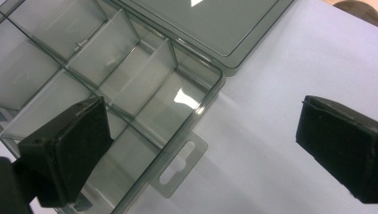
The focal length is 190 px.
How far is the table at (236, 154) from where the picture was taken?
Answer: 15.4 centimetres
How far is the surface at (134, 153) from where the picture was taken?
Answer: 16.3 centimetres
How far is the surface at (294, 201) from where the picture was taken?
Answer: 13.9 centimetres
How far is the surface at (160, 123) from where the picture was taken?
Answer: 16.7 centimetres
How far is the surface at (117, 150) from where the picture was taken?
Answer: 16.5 centimetres
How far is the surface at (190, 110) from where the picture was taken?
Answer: 16.6 centimetres
